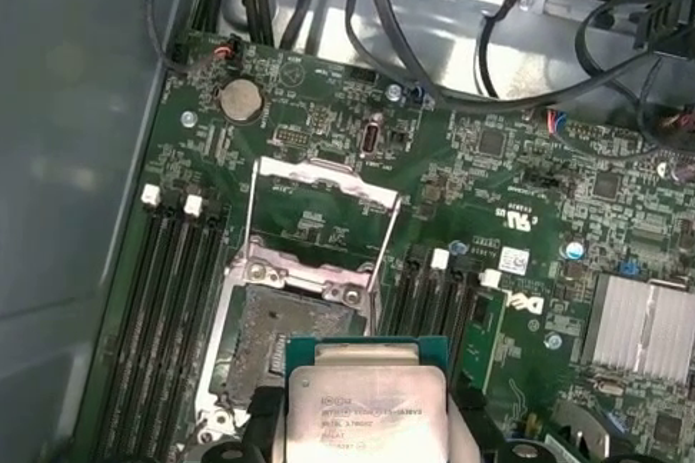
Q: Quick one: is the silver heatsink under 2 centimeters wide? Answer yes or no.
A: No.
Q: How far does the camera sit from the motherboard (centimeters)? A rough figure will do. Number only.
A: 27
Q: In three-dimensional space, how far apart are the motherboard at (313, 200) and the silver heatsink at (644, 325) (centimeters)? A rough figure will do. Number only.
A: 16
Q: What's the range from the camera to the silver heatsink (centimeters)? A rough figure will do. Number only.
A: 26
